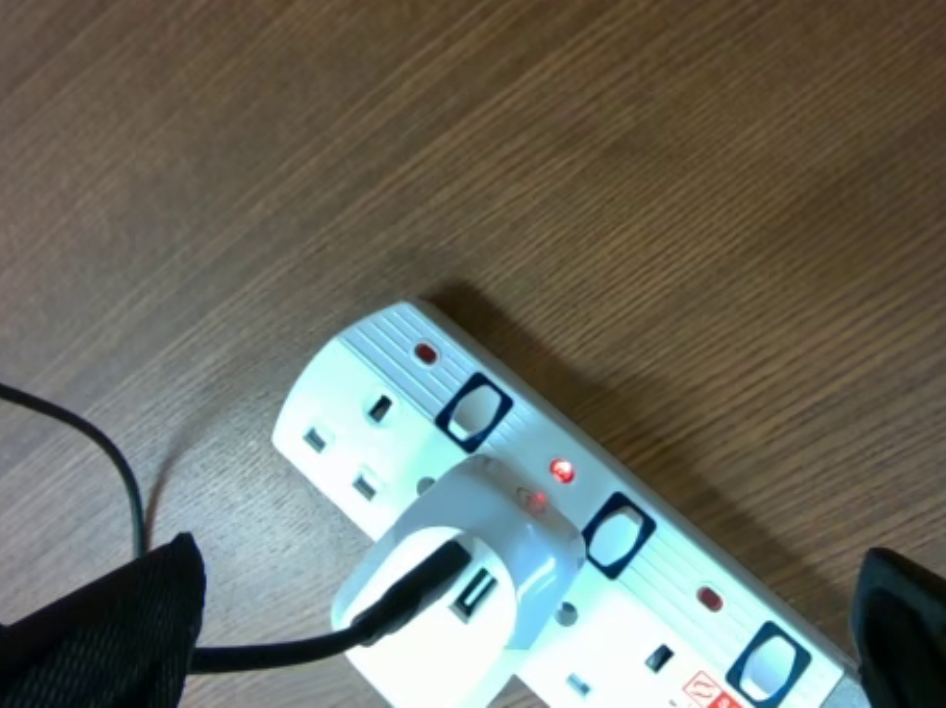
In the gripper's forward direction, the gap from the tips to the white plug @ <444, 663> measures 4.5 centimeters.
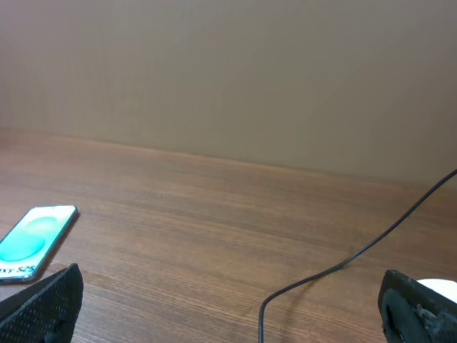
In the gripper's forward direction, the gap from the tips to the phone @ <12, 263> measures 20.1 centimeters.
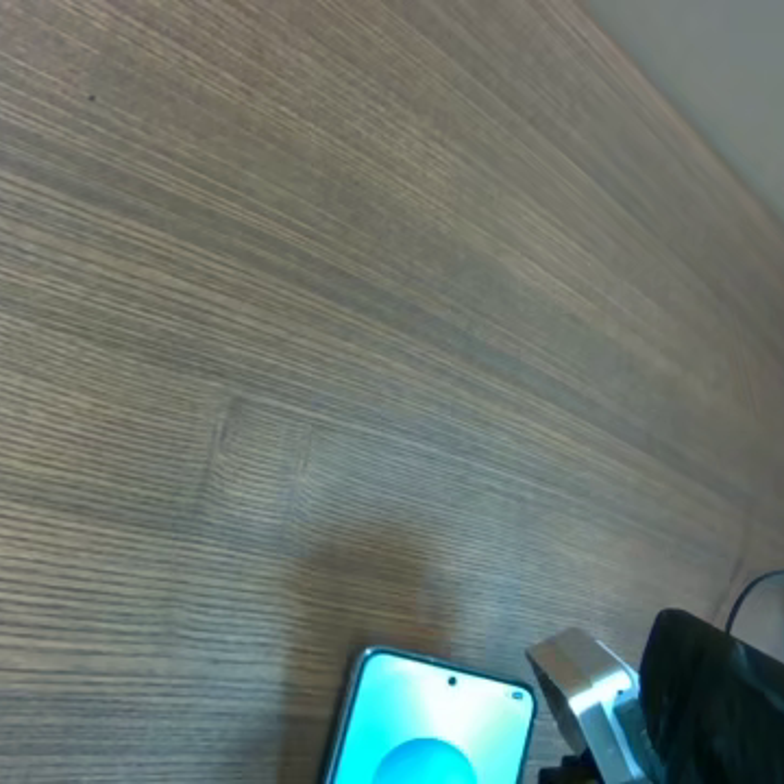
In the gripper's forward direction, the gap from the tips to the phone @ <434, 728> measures 12.1 centimeters.
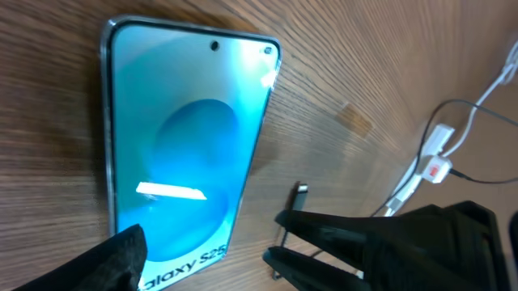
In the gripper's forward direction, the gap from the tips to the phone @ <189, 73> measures 2.4 centimeters.
